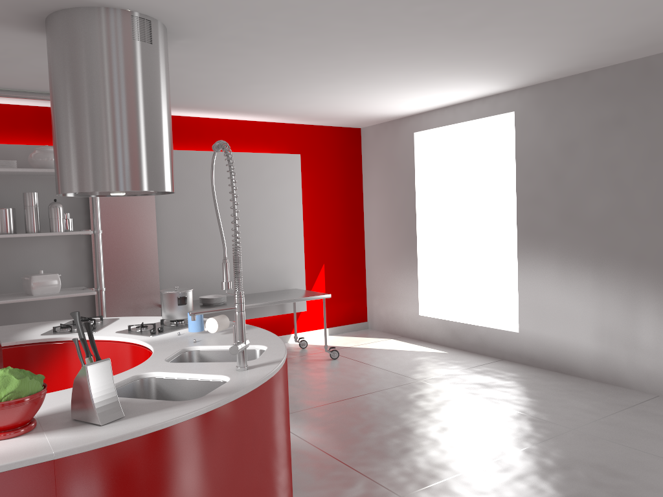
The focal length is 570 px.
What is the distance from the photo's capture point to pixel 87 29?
9.71ft

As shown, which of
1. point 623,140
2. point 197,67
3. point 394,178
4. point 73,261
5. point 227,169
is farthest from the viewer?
point 394,178

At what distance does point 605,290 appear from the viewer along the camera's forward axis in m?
4.75

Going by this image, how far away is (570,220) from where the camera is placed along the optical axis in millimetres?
4971

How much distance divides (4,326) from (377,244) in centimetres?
456

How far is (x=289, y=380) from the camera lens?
17.2 ft

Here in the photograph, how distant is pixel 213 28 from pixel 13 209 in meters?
2.44

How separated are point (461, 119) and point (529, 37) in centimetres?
217

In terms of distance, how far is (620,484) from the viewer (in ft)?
9.99

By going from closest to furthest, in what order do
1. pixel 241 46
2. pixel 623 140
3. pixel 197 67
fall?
1. pixel 241 46
2. pixel 197 67
3. pixel 623 140

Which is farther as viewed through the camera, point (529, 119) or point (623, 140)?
point (529, 119)

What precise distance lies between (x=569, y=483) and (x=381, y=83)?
3347mm

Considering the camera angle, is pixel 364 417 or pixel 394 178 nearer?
pixel 364 417

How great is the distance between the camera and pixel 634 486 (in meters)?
3.01

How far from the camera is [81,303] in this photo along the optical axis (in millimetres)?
5287

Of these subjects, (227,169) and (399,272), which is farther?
(399,272)

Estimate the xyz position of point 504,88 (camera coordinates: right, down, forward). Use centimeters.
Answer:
(161, -148, 533)

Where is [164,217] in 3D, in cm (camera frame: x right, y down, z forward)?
(-166, -30, 569)

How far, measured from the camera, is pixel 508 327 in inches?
228

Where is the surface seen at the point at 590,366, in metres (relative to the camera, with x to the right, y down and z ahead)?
(2.21, 1.01, 4.90)

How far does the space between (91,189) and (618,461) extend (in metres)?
3.31

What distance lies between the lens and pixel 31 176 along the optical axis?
16.1ft

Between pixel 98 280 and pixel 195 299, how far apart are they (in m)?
1.10
